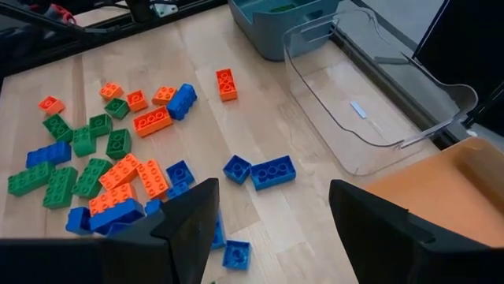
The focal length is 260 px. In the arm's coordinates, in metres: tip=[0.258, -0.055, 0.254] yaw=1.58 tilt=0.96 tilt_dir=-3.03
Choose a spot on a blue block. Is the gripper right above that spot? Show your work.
Blue block: pixel (272, 173)
Where the gripper would land: (292, 273)
Offset right in the picture: about -0.019 m
Offset up in the picture: about 0.136 m
Picture right, in the arm's axes = (cos(yaw), sin(yaw)) = (cos(1.58), sin(1.58)) = (-0.009, 1.000)
Picture up, in the arm's axes = (-sin(yaw), cos(yaw)) = (-1.000, -0.009)
Move = offset right * picture right + offset up * picture up = -0.019 * (-0.009, 1.000) + 0.136 * (-1.000, -0.009) = (-0.136, -0.020) m
Goal = tip + move = (0.258, -0.055) + (-0.136, -0.020) = (0.122, -0.075) m
Length of the move = sqrt((-0.136)^2 + (-0.020)^2) = 0.137 m
Lined up (within 0.02 m)? 0.137 >= 0.02, so no
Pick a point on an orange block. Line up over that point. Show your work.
Orange block: pixel (154, 121)
Where the gripper would land: (292, 273)
Offset right in the picture: about -0.223 m
Offset up in the picture: about 0.243 m
Picture right, in the arm's axes = (cos(yaw), sin(yaw)) = (cos(1.58), sin(1.58)) = (-0.009, 1.000)
Picture up, in the arm's axes = (-sin(yaw), cos(yaw)) = (-1.000, -0.009)
Move = offset right * picture right + offset up * picture up = -0.223 * (-0.009, 1.000) + 0.243 * (-1.000, -0.009) = (-0.241, -0.225) m
Goal = tip + move = (0.258, -0.055) + (-0.241, -0.225) = (0.017, -0.280) m
Length of the move = sqrt((-0.241)^2 + (-0.225)^2) = 0.330 m
Already lined up (within 0.02 m)? 0.330 >= 0.02, so no
